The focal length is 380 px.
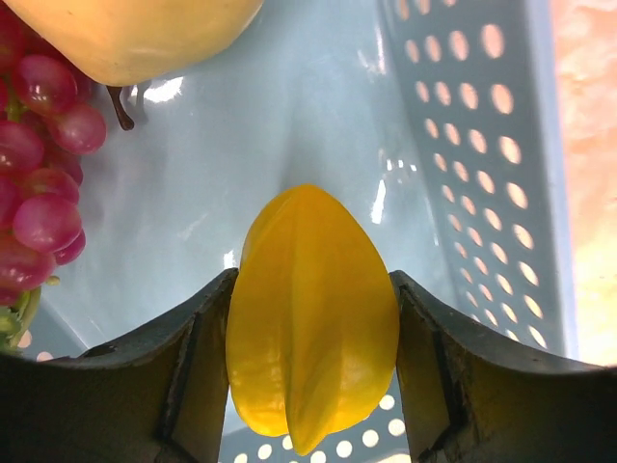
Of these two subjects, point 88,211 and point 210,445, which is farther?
point 88,211

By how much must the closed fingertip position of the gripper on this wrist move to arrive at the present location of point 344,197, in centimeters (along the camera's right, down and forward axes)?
(1.4, -3.5, 2.8)

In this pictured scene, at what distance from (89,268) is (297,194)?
0.124 meters

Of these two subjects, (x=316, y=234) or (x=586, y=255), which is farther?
(x=586, y=255)

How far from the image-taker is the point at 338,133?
0.165 meters

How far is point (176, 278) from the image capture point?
0.182 metres

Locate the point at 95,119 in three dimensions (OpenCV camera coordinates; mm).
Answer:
(-77, -40, 131)

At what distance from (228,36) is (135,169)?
3.08 inches

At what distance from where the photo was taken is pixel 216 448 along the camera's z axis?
11.3 cm

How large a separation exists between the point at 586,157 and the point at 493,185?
0.107 m

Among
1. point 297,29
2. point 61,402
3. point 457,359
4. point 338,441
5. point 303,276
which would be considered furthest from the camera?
point 338,441

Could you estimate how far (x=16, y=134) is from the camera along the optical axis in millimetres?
115

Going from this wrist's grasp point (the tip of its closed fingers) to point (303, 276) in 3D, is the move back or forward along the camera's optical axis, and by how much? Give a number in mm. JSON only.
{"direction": "back", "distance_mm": 44}

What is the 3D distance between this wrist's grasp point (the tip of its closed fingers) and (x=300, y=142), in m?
0.061

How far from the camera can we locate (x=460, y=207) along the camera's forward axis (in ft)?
0.506

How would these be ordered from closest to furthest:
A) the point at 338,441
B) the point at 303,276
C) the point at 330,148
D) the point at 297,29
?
the point at 303,276 < the point at 297,29 < the point at 330,148 < the point at 338,441

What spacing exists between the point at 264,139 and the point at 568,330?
132 millimetres

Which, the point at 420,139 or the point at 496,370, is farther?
the point at 420,139

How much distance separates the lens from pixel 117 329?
189 mm

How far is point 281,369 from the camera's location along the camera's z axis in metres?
0.111

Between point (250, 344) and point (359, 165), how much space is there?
9.7 cm

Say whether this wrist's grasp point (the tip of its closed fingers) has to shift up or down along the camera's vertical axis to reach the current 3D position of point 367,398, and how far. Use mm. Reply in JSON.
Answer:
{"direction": "down", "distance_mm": 34}

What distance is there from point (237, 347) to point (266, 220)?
0.039 metres

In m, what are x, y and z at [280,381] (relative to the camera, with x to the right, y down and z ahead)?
(-0.010, 0.045, 0.112)

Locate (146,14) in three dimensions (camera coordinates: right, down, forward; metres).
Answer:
(-0.041, -0.054, 0.092)

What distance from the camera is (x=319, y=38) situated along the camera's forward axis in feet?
0.490

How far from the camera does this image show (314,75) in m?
0.155
